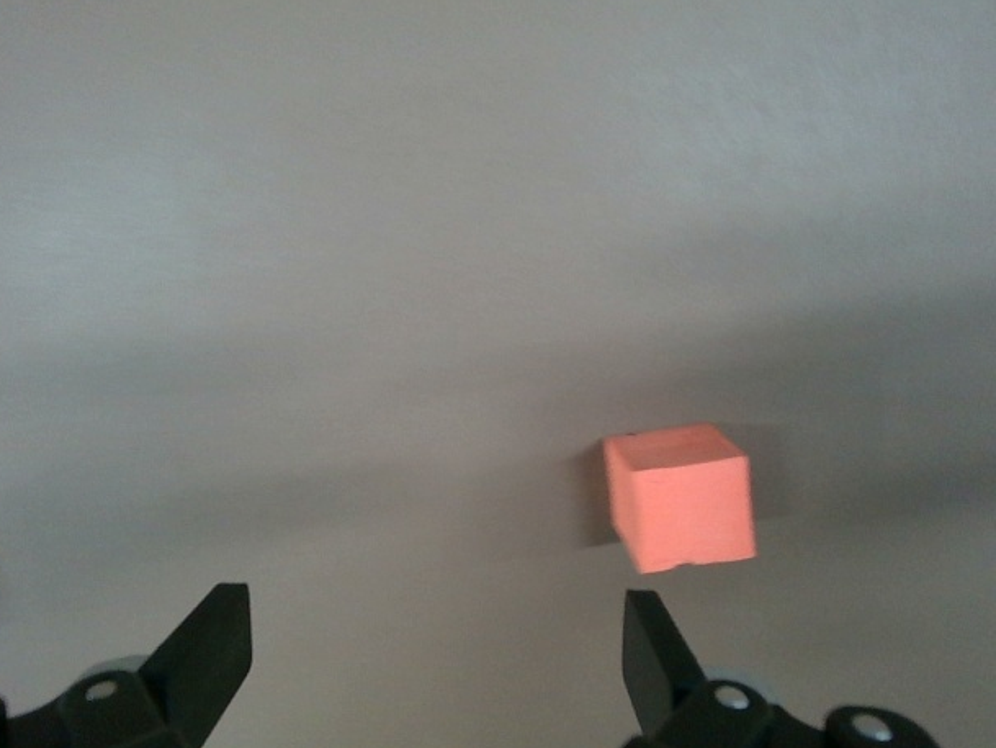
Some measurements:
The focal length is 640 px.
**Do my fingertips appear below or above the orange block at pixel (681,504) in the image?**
below

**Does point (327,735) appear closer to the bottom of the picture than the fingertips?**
yes

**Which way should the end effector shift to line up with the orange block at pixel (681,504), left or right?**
right

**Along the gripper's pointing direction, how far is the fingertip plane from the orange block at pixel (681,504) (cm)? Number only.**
15.7

